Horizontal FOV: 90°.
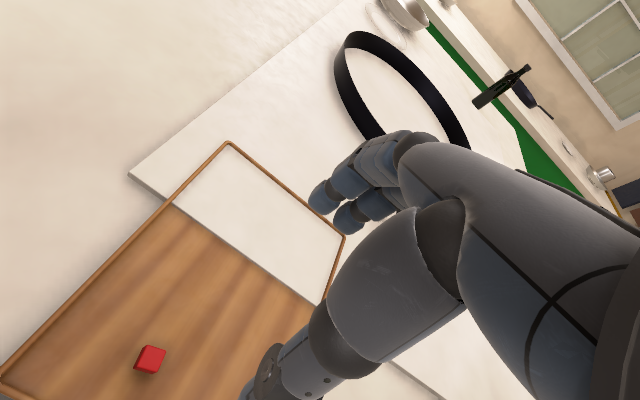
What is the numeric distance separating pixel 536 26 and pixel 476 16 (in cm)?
61.6

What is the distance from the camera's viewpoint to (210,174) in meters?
0.49

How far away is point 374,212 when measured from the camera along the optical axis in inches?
6.59

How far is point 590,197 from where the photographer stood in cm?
296.0

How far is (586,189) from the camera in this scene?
2.92m

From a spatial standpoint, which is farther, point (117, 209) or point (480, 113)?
point (480, 113)

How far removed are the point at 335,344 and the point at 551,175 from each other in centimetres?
358.9

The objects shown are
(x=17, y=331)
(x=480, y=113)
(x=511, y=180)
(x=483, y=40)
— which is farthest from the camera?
(x=483, y=40)

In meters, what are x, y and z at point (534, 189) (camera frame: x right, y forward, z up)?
(0.042, 0.063, 0.002)

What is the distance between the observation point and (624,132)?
150.97 inches

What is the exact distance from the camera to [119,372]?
0.33 meters

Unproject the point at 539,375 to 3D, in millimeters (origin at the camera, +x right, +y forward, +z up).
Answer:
(33, 49, -27)

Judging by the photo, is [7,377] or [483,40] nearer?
[7,377]

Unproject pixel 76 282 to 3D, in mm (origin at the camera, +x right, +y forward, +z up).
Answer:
(-260, 342, -88)

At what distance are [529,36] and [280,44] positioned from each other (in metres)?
3.86

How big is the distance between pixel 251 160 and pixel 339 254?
0.23m

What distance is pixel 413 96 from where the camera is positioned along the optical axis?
3.997 feet

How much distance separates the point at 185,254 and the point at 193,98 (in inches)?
11.44

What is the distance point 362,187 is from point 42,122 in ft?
1.45

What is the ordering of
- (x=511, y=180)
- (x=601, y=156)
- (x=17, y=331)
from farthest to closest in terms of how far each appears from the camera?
(x=601, y=156) → (x=17, y=331) → (x=511, y=180)

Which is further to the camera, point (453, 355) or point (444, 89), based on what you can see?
point (444, 89)

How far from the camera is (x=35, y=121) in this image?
1.284 feet

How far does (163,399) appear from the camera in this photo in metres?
0.34
